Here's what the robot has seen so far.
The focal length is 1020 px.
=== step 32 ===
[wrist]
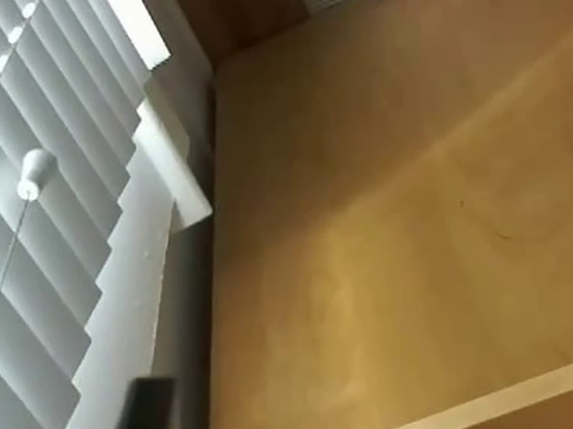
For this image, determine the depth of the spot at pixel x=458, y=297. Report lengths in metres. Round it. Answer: 0.78
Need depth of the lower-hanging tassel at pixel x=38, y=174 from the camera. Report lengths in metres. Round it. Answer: 0.50
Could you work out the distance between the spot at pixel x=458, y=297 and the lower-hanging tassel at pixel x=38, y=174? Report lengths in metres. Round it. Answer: 0.39
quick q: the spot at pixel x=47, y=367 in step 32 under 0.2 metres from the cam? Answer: nope
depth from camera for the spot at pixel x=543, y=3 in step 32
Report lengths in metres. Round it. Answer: 1.08
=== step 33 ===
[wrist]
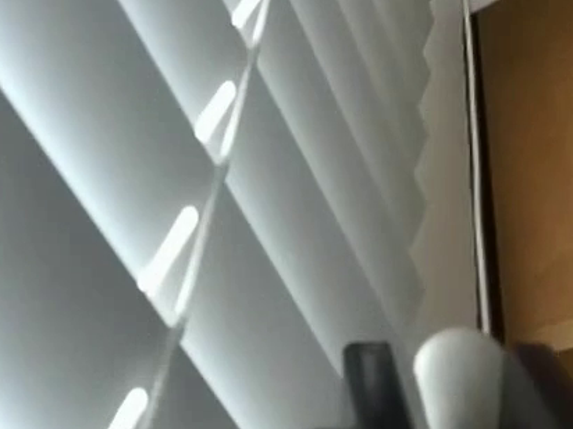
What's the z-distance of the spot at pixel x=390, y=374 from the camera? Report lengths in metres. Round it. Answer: 0.15
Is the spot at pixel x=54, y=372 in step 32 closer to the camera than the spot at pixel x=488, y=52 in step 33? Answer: yep
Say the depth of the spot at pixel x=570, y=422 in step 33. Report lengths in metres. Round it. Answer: 0.14
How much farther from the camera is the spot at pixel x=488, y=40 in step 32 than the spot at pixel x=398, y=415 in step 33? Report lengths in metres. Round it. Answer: 0.93
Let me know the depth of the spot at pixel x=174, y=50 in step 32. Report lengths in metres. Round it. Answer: 1.23
